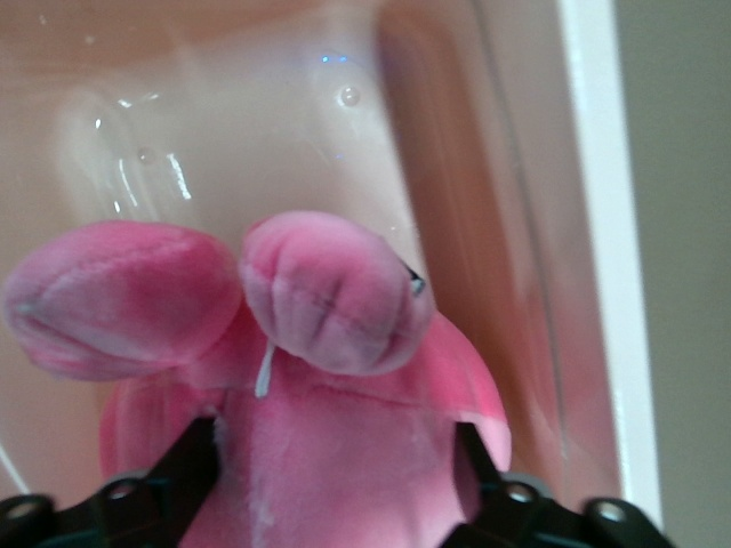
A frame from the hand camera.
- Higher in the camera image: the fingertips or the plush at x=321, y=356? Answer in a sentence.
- The plush at x=321, y=356 is higher in the camera image.
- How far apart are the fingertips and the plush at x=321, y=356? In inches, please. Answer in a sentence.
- The plush is located 1.9 inches from the end effector's fingertips.
